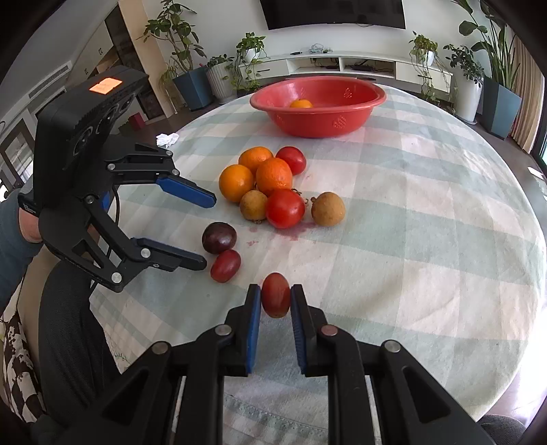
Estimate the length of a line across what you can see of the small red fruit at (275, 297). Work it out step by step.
Real size: about 2.8 cm
Edge pixels: (275, 272), (275, 318)
Size in the image = 318 - 272 = 46 px
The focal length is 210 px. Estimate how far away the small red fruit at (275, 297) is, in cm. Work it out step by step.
Distance from the camera = focal length * real size / size in the image = 210 * 2.8 / 46 = 12.8 cm
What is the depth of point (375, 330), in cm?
11.3
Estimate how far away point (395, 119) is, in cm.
26.3
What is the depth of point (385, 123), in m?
0.258
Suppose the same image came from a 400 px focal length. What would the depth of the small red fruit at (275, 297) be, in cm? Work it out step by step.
Distance from the camera = focal length * real size / size in the image = 400 * 2.8 / 46 = 24.3 cm
